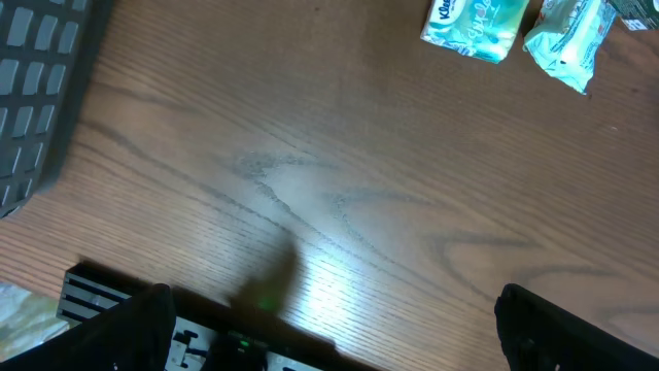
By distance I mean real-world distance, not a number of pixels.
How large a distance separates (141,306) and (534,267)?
37.2cm

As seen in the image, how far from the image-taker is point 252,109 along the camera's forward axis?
12.64 inches

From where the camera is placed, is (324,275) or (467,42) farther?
(324,275)

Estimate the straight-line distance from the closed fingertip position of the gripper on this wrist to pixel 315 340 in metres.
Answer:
0.307

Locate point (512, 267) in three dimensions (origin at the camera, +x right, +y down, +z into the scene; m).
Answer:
(0.189, 0.084, 0.345)

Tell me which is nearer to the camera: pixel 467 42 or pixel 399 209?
pixel 467 42

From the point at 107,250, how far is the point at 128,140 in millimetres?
123

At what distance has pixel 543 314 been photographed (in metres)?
0.074

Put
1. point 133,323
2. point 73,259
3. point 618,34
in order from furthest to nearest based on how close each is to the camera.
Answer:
point 73,259 → point 618,34 → point 133,323

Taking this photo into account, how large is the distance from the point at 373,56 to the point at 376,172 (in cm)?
10.9

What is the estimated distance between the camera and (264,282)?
35.7 centimetres

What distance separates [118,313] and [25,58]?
265 mm

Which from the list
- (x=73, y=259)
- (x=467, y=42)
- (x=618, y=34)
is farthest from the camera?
(x=73, y=259)

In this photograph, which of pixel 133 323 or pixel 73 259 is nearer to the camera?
pixel 133 323

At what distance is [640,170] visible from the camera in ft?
1.056

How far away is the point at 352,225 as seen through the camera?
0.341 metres

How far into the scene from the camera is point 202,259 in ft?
1.161

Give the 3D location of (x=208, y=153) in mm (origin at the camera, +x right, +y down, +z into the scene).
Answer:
(-121, -33, 331)

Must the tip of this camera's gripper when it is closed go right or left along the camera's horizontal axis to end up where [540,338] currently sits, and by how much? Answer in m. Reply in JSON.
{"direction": "right", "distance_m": 0.047}

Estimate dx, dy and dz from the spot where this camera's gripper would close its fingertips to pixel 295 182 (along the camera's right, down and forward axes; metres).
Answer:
(-0.035, -0.037, 0.239)

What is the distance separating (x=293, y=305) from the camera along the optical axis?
0.361 m

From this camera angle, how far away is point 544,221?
33.4 centimetres

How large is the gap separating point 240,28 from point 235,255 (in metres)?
0.223

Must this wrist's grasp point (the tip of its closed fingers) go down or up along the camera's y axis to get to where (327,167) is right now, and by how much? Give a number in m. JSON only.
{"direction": "up", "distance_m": 0.052}

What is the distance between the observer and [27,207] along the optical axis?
34.8 centimetres

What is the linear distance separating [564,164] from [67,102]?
476 millimetres

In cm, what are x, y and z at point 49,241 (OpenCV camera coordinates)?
(-30.2, 5.9, 35.5)
